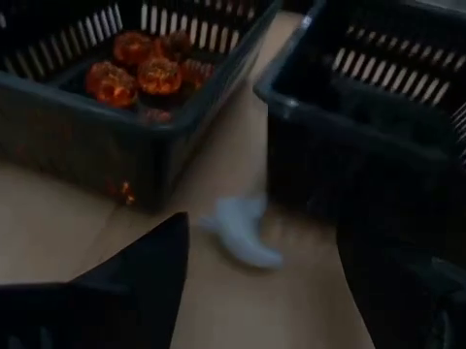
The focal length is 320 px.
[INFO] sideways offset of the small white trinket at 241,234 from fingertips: left: 12 mm
